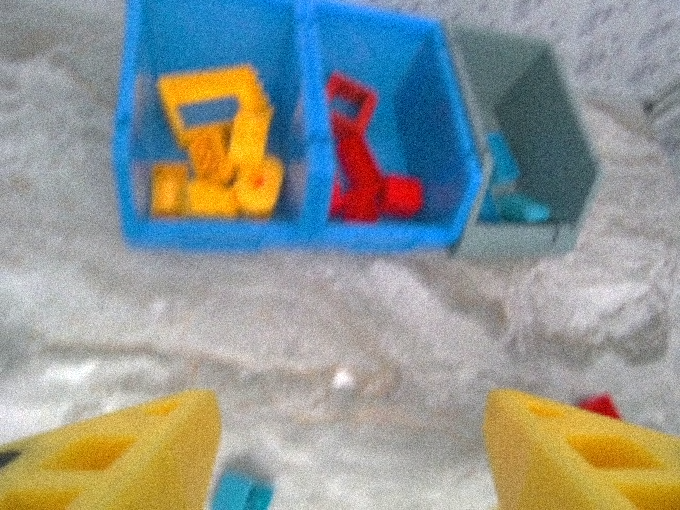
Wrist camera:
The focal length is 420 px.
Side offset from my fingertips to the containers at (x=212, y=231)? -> 116mm left
